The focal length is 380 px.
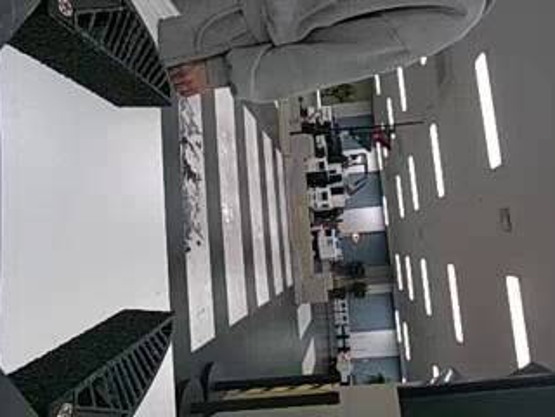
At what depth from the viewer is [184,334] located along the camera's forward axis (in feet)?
7.643

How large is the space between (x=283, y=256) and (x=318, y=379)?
3.292 metres

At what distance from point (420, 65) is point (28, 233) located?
7510mm

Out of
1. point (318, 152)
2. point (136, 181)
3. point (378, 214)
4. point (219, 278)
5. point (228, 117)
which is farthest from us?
point (378, 214)

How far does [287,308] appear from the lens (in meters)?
5.666

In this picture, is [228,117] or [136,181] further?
[228,117]

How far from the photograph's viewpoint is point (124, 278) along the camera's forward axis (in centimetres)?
49.8

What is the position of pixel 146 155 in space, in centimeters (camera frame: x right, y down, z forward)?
(-19.5, -8.0, 58.7)

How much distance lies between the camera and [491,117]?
3786mm

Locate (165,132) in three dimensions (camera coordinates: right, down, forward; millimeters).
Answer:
(-670, -458, 2352)

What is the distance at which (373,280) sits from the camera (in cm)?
1190.5

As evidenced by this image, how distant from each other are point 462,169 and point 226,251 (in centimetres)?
358.6

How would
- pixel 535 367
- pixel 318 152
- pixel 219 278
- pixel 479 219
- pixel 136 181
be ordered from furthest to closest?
pixel 318 152
pixel 479 219
pixel 219 278
pixel 535 367
pixel 136 181

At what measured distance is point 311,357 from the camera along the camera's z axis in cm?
777.1

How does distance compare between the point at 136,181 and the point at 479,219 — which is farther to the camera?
the point at 479,219

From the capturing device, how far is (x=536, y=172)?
3026 mm

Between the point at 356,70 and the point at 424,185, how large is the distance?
7.296 meters

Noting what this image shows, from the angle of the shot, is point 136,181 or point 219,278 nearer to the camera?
point 136,181

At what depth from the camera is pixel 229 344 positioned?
121.26 inches

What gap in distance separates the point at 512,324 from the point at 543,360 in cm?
62.6

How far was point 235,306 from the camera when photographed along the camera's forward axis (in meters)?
3.304

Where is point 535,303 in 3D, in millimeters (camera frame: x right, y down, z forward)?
(2383, 879, 3253)

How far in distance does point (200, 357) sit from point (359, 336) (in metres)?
10.717
